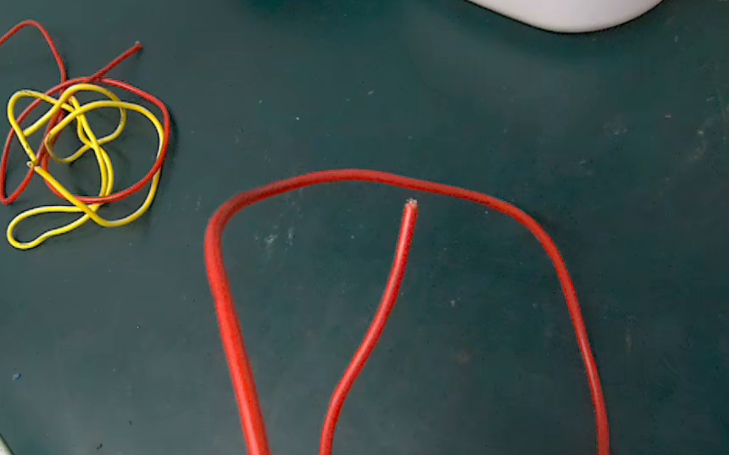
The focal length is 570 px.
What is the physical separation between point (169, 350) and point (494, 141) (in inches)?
6.50

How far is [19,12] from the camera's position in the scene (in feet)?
1.316

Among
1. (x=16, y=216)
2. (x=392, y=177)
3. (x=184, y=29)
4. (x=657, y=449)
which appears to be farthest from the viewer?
(x=184, y=29)

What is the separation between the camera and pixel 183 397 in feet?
0.763

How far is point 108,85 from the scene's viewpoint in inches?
13.05

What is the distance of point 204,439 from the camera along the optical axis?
0.222m

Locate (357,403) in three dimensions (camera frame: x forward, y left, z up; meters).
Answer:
(0.218, 0.004, -0.062)

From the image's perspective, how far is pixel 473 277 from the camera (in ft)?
0.758

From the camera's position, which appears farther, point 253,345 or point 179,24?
point 179,24

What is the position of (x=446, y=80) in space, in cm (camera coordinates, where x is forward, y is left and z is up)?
(27.7, -3.6, 6.5)

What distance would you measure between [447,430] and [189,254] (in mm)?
136

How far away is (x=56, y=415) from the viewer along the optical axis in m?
0.241

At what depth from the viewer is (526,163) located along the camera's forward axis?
249 millimetres

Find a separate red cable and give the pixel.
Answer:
(598, 395)

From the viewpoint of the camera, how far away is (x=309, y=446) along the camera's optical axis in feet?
0.702

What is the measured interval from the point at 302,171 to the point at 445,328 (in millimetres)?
98

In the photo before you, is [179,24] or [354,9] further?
[179,24]

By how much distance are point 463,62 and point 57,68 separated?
26.5 cm
